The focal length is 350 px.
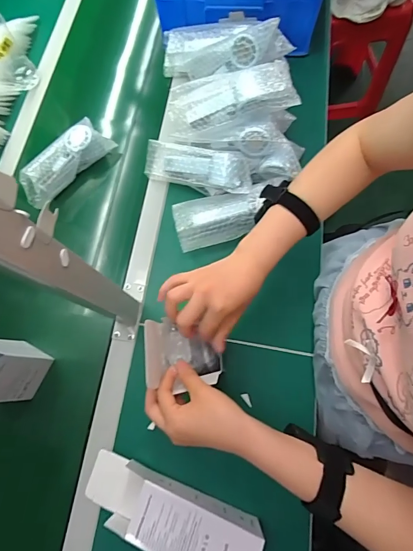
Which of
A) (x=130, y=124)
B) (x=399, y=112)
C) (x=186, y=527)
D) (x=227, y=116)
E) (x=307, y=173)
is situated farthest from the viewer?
(x=130, y=124)

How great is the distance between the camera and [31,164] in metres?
0.613

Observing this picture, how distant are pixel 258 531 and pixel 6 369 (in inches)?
15.60

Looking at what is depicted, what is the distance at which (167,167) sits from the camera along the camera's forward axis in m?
0.643

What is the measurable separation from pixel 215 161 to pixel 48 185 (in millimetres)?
333

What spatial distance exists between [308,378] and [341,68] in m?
1.657

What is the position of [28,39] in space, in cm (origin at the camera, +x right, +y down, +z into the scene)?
(-44.5, -59.0, 76.6)

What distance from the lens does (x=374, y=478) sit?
382mm

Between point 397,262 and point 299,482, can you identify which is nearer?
point 397,262

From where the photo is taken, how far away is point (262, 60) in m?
0.581

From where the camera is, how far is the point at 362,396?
0.438 metres

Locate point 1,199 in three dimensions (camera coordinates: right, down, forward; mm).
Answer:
(-141, -53, 224)

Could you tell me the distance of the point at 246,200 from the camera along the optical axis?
60.7cm

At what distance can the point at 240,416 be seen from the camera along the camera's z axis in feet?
1.265

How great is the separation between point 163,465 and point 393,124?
55.1 cm

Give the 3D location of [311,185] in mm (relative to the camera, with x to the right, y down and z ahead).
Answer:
(126, -113, 427)

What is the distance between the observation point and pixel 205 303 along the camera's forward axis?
39.7 centimetres

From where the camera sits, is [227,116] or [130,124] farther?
[130,124]

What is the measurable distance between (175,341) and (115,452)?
0.255 meters

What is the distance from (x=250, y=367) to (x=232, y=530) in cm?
20.3

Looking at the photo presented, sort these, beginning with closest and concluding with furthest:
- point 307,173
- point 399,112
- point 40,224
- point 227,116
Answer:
point 40,224 → point 399,112 → point 307,173 → point 227,116

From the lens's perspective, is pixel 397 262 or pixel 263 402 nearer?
pixel 397 262

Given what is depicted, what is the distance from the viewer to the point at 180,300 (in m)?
0.404
